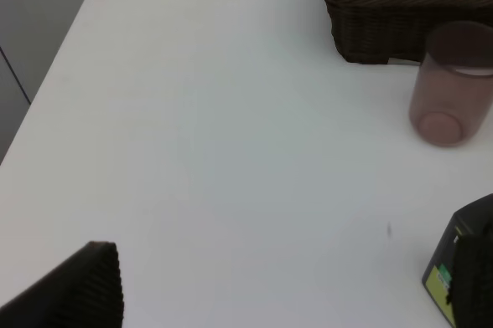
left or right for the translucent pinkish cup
right

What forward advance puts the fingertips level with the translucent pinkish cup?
around 0.288 m

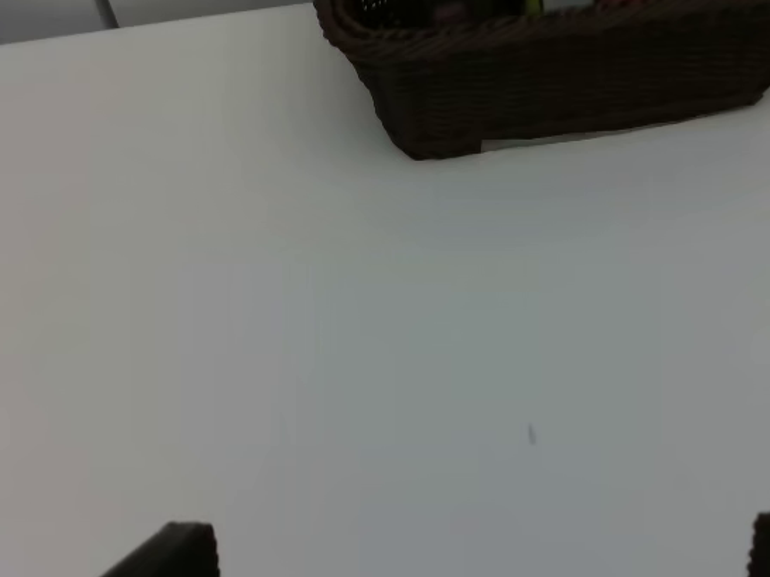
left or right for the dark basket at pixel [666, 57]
right

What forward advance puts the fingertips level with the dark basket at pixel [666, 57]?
around 0.393 m

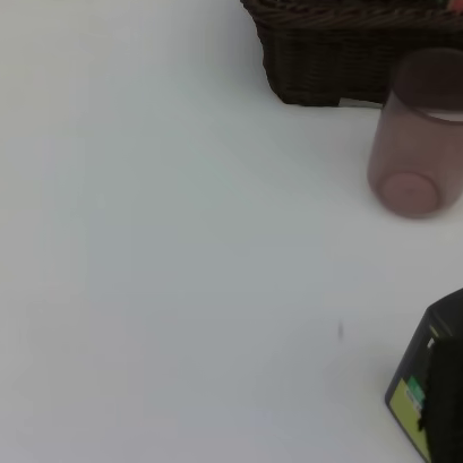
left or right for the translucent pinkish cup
right

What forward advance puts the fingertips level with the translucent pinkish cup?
around 0.290 m

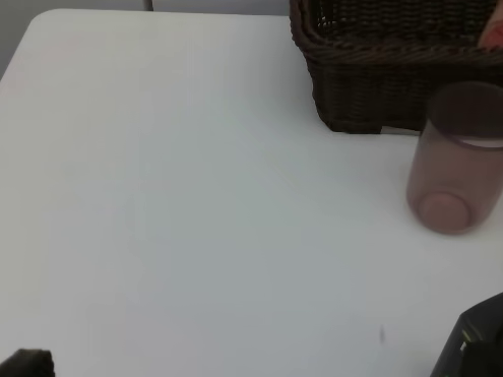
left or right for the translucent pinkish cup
right

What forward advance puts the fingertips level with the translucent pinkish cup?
around 0.290 m

